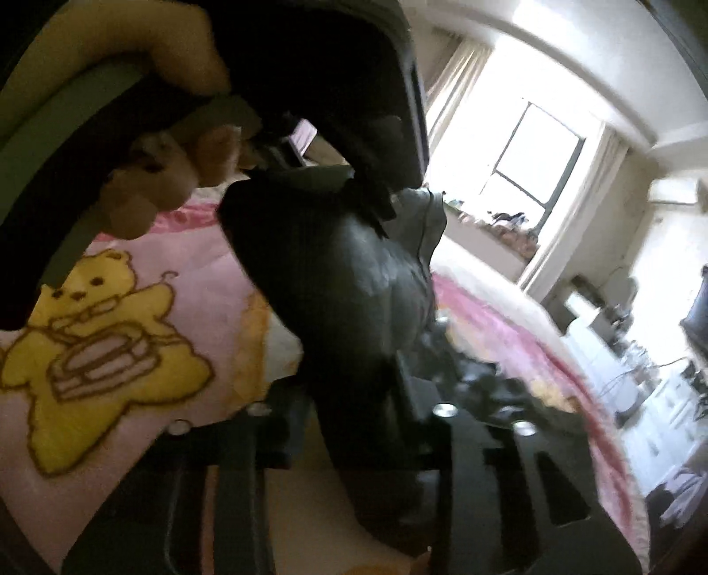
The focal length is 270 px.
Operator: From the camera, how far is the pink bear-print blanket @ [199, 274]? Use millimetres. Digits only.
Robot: 245
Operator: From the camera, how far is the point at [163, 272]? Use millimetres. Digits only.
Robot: 216
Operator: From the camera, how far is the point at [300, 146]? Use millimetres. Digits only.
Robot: 802
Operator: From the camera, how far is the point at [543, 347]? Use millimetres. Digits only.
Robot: 582
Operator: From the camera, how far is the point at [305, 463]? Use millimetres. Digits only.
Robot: 141
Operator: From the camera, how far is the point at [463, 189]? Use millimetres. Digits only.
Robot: 2712
